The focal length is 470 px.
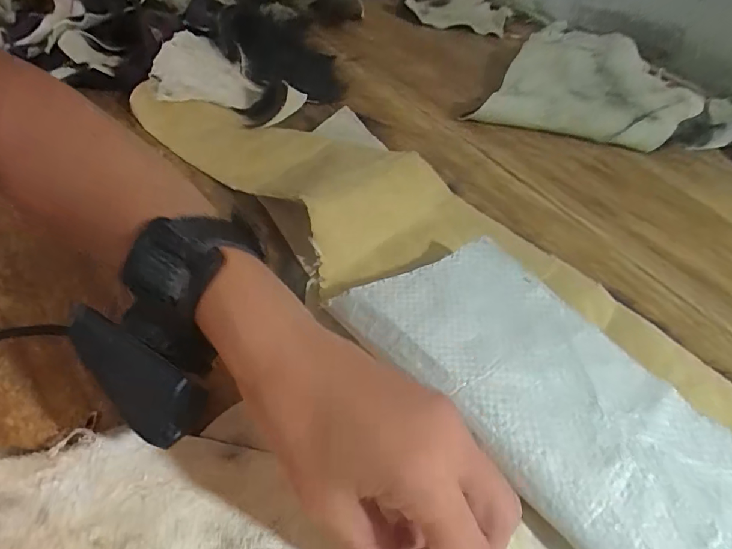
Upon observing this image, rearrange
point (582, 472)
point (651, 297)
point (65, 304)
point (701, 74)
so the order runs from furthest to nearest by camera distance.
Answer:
1. point (701, 74)
2. point (651, 297)
3. point (65, 304)
4. point (582, 472)

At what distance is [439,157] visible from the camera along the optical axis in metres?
0.42

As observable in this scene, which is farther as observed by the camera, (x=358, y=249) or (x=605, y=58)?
(x=605, y=58)

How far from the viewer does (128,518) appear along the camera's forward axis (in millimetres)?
204

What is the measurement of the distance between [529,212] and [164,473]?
302 millimetres

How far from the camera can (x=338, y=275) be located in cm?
29.5

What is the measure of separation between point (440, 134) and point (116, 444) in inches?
14.12

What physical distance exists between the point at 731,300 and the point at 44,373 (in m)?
0.43

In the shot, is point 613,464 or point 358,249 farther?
point 358,249

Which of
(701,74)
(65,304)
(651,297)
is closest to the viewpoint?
(65,304)

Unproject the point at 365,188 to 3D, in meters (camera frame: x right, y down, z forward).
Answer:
(-0.001, -0.060, 0.322)

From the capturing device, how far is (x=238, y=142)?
0.37 m

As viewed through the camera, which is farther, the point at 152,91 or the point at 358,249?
the point at 152,91

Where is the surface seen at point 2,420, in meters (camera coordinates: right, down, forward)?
(-0.186, 0.074, 0.232)

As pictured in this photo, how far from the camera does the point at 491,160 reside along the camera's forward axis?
41.4cm

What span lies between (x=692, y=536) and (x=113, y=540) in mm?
244

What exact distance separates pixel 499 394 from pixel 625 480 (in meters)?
0.06

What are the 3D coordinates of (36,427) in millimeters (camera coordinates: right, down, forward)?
(-168, 78, 231)

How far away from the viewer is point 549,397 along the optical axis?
0.24 m

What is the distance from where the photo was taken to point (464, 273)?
28.3cm

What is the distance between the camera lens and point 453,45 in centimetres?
55.9

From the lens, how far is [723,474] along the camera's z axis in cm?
23.6

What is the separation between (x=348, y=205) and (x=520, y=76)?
0.908 feet
